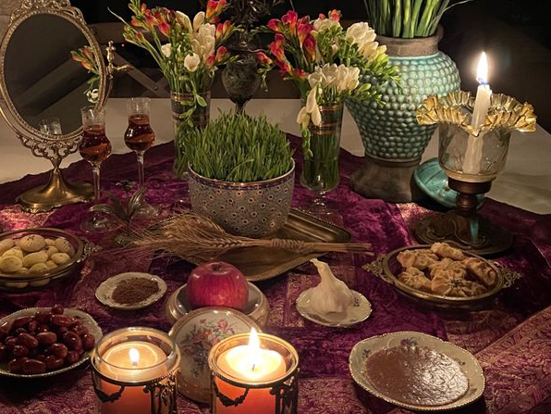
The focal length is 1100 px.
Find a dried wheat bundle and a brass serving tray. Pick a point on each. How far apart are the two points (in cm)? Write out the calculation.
Dried wheat bundle: pixel (219, 242), depth ≈ 147.4 cm
Brass serving tray: pixel (283, 257), depth ≈ 150.4 cm
Gap across the image ≈ 9.0 cm
Depth gap = 150.4 − 147.4 = 3.0 cm
Straight-line distance = √(gap across the image² + depth gap²) = √(9.0² + 3.0²) = 9.5 cm
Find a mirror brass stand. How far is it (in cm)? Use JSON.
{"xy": [37, 83], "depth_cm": 179.8}
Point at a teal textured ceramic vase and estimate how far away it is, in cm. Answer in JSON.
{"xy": [400, 118], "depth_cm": 169.6}
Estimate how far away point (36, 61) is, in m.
1.799
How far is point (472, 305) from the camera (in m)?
1.415
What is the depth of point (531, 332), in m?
1.378
